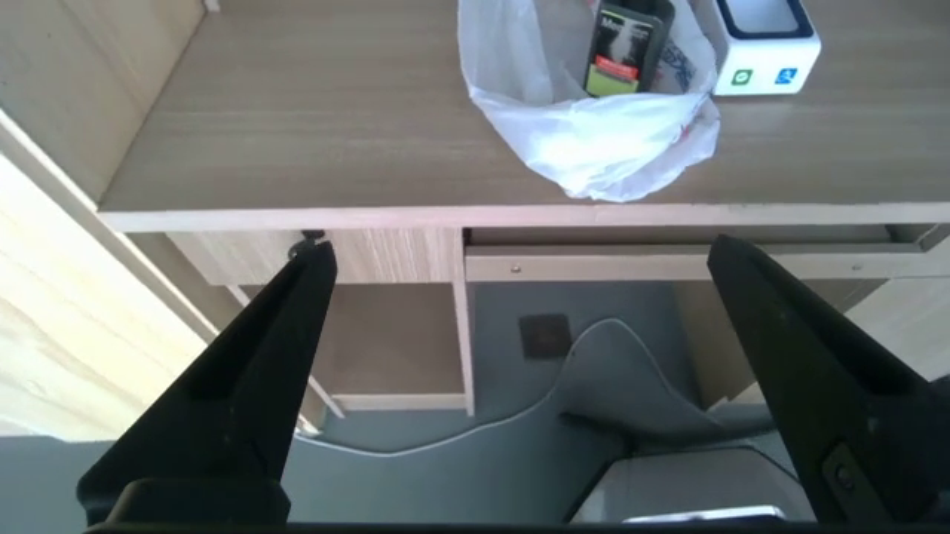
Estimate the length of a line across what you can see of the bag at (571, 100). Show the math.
Physical size ≈ 19.2 cm
Opposite edges: (474, 100), (710, 100)
Apparent size = 710 - 474 = 236 px
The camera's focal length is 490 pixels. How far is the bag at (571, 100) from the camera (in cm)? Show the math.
Distance from the camera = focal length · physical size / apparent size = 490 · 19.2 / 236 = 39.9 cm
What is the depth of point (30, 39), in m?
0.364
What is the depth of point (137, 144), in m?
0.465
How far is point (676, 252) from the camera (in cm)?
51.3
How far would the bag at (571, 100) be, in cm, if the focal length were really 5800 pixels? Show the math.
Distance from the camera = focal length · physical size / apparent size = 5800 · 19.2 / 236 = 471.9 cm
